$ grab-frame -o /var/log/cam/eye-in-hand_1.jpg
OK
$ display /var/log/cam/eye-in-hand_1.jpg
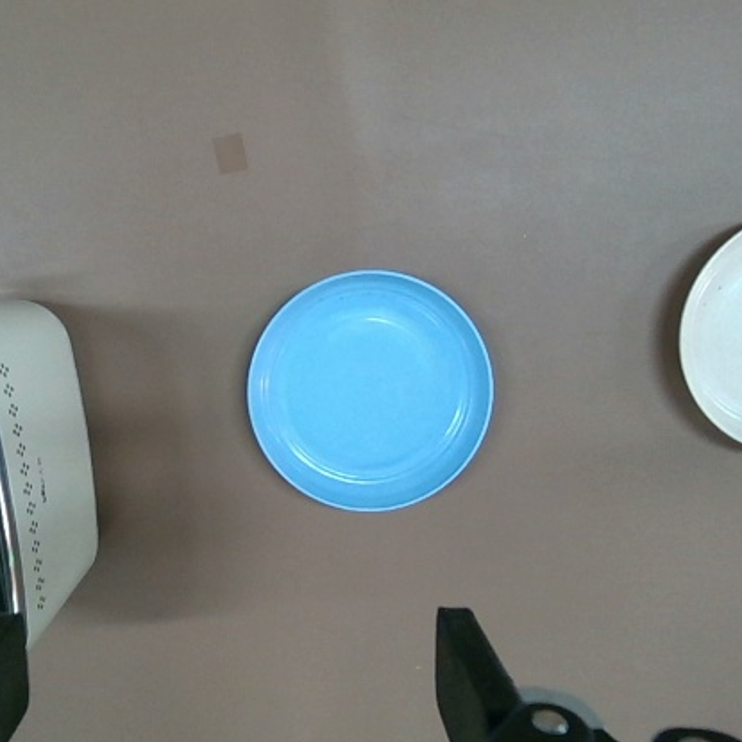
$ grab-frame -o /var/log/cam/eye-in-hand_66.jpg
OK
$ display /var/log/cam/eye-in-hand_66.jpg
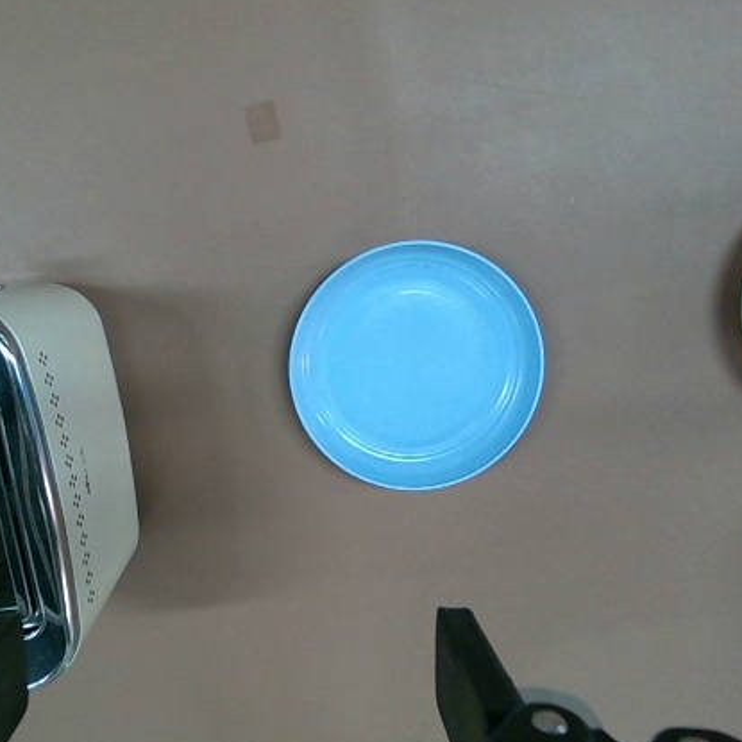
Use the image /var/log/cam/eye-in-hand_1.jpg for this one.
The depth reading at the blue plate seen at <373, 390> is 0.579 m.
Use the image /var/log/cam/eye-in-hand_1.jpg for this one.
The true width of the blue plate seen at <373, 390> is 0.202 m.
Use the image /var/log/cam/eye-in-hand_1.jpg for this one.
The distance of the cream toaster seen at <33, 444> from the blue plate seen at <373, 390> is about 0.270 m.
